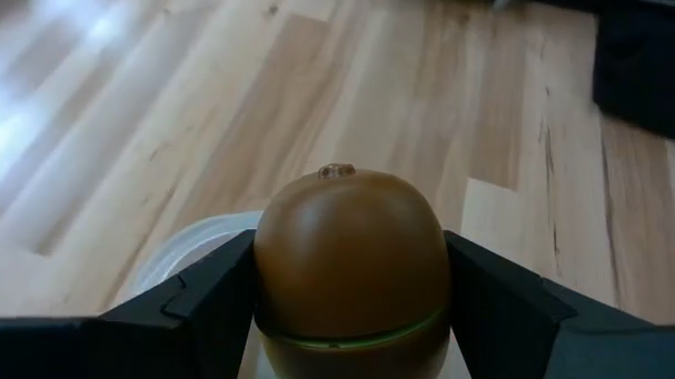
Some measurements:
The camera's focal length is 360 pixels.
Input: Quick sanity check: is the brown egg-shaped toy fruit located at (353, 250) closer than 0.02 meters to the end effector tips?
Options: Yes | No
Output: No
